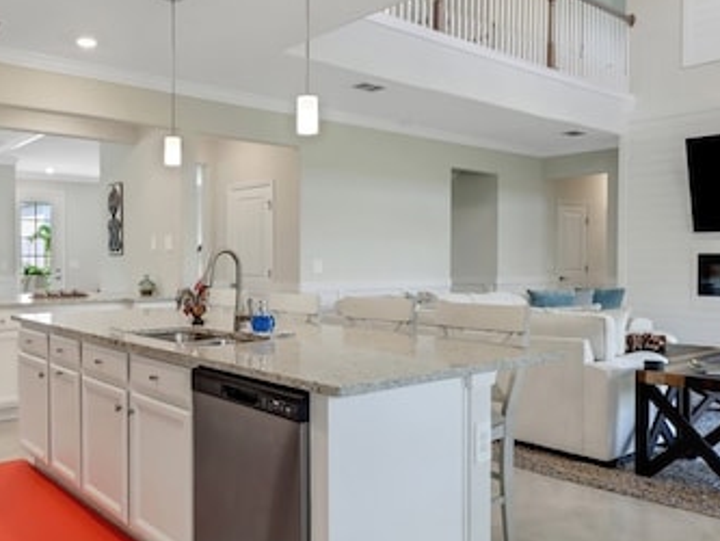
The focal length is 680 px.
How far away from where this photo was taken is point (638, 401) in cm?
395

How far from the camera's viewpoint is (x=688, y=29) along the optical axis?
26.2 ft

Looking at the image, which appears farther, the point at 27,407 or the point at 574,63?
the point at 574,63

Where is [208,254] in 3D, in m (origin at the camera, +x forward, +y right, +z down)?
(7.41, -1.70, -0.18)

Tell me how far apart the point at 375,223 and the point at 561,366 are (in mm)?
3334

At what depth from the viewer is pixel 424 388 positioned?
210cm

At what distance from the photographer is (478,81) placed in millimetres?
6084

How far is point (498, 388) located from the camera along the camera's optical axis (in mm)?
3071

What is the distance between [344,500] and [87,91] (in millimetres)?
4115

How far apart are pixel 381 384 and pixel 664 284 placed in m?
7.13

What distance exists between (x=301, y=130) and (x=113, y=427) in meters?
1.70

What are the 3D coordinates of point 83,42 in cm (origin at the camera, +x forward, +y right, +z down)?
(437, -185, -152)

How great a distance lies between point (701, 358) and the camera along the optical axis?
4700 mm

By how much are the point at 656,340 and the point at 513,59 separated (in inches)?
112

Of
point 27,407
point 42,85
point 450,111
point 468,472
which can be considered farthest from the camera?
point 450,111

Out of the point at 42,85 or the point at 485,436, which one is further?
the point at 42,85

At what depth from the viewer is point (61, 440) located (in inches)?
126

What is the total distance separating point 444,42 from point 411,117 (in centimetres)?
126

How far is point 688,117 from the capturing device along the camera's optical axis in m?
7.98

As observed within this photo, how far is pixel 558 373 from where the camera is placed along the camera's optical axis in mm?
4254

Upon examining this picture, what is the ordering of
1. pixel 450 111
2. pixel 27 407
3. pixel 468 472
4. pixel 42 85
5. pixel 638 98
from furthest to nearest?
pixel 638 98 > pixel 450 111 > pixel 42 85 > pixel 27 407 > pixel 468 472

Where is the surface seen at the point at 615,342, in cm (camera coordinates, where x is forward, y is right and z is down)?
(426, 149, 44)

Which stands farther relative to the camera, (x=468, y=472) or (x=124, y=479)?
(x=124, y=479)
